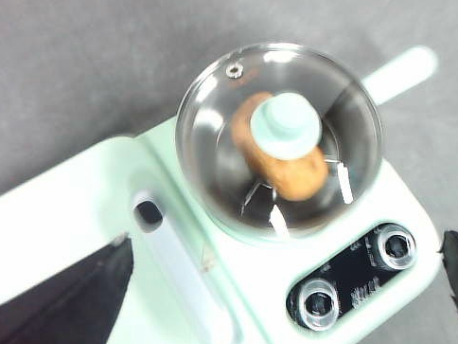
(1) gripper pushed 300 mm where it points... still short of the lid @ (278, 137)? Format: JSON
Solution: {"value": false}
